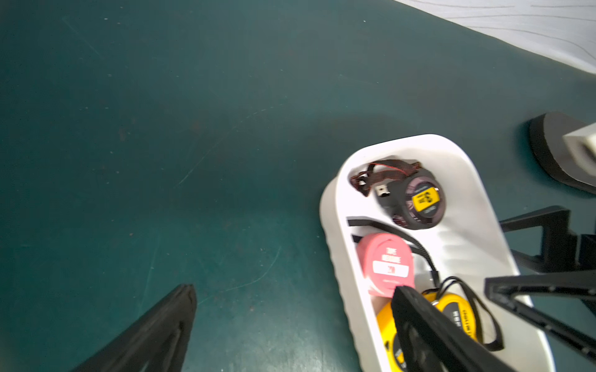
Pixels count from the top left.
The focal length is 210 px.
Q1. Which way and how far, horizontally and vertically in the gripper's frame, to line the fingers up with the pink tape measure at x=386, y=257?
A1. 8.4 centimetres to the right, 5.9 centimetres down

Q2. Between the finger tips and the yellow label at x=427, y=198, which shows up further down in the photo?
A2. the finger tips

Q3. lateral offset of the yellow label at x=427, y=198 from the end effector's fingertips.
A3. 13.1 centimetres to the right

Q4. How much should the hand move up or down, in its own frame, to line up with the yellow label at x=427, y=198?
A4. 2.1 centimetres down

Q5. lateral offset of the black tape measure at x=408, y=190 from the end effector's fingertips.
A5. 11.1 centimetres to the right

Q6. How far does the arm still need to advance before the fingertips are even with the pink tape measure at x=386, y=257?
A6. about 8.0 centimetres

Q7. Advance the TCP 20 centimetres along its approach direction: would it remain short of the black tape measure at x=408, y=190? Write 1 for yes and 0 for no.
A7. 0

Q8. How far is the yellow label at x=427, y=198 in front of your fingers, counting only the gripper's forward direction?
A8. about 11.5 centimetres

